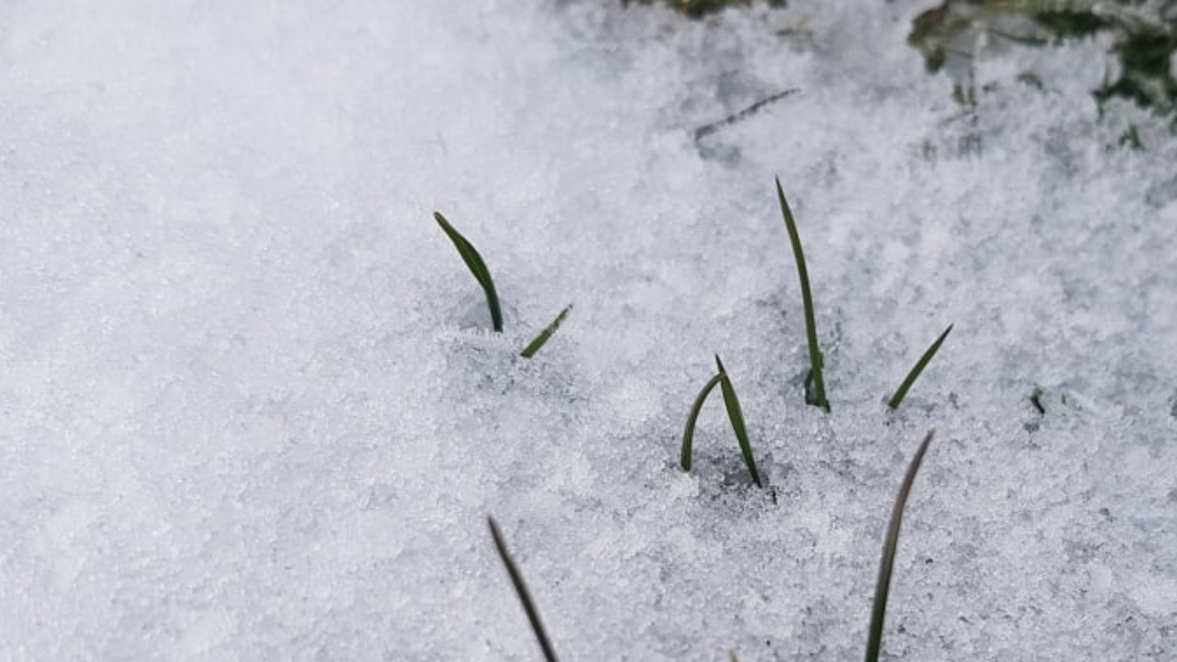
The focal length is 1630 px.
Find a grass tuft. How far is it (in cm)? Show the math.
Position in the image: (807, 310)
Edges: (779, 177), (828, 413)
Apparent span = sqrt((828 - 779)^2 + (413 - 177)^2) = 241 px
True span: about 4.3 cm
Distance = focal length * true span / apparent span = 1630 * 4.3 / 241 = 29.1 cm
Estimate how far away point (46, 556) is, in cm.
26.6
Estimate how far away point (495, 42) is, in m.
0.34
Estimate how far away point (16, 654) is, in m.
0.26
